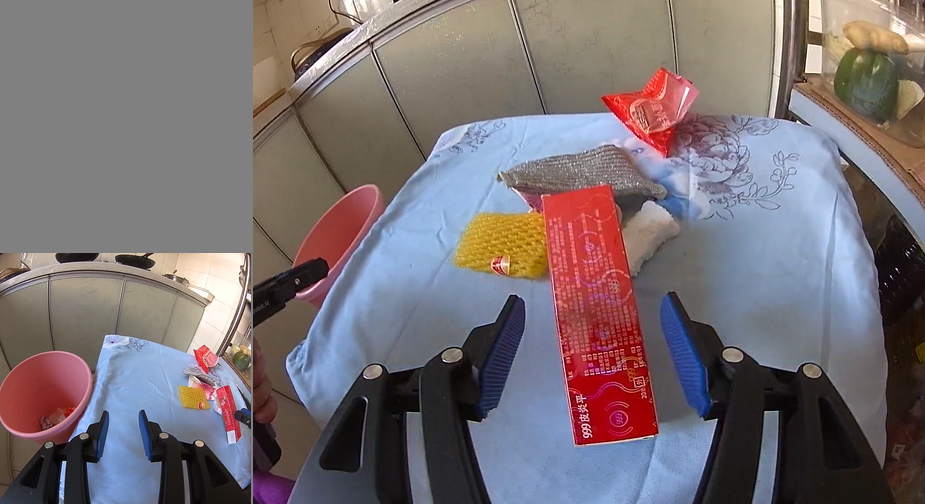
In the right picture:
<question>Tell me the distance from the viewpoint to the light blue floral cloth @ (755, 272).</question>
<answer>Depth: 17.3 centimeters.</answer>
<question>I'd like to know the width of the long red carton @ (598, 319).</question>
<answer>Around 3.8 centimeters across.</answer>
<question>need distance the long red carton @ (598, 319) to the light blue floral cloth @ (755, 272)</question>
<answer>Straight line: 11.7 centimeters.</answer>
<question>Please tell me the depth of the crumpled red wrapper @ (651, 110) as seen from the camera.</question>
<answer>Estimated at 25.5 centimeters.</answer>
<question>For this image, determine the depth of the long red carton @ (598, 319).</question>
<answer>Close to 13.1 centimeters.</answer>
